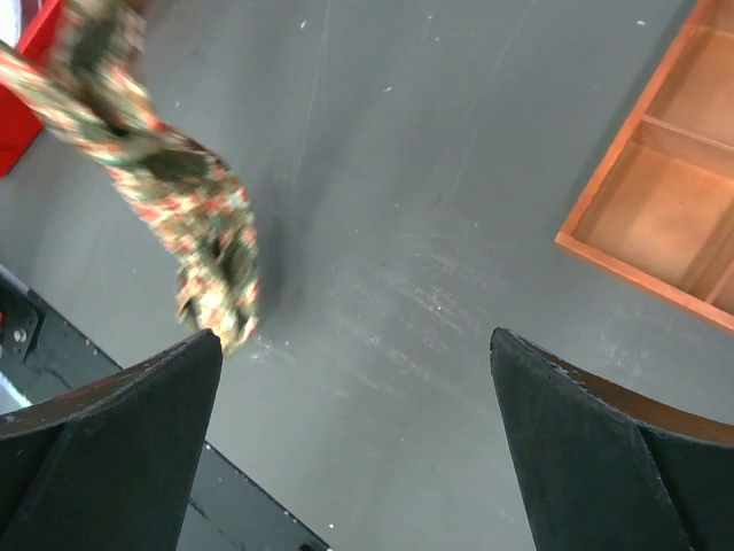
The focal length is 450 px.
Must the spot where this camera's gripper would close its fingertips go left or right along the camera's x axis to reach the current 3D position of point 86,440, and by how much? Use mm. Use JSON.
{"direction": "left", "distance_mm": 44}

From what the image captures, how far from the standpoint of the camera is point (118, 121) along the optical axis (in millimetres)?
247

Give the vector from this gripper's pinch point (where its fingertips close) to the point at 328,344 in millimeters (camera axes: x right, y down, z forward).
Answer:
(-30, 37, 245)

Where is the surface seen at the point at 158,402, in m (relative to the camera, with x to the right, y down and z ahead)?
(-0.048, 0.028, 0.102)

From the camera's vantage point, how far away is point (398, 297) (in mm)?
371

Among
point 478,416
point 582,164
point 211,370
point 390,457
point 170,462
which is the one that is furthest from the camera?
point 390,457

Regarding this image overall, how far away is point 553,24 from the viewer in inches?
13.07

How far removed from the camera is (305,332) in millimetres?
403

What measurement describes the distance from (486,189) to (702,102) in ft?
0.482

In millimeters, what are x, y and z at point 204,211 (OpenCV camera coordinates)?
(-119, -50, 330)

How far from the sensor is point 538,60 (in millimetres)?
335

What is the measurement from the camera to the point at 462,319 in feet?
1.149

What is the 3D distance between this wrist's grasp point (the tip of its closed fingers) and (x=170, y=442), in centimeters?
6.3

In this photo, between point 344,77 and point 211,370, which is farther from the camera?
point 344,77

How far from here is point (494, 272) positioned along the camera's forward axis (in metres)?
0.342

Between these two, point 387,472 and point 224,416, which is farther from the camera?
point 224,416

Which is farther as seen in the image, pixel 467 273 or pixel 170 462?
pixel 467 273

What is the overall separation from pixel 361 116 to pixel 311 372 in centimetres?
22.8

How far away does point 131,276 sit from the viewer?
1.604ft

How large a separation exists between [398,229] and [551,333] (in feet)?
0.469

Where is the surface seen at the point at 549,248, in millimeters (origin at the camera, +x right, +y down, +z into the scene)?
(134, -23, 328)

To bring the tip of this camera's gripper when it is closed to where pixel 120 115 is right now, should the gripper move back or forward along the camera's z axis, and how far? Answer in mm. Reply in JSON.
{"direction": "forward", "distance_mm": 96}

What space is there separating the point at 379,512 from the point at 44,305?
18.40 inches

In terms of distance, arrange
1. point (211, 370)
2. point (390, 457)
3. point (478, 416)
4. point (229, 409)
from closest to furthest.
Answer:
point (211, 370), point (478, 416), point (390, 457), point (229, 409)

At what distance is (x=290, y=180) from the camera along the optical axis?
0.414m

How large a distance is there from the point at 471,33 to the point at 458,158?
10.1cm

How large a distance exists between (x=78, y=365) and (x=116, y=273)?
12.0 cm
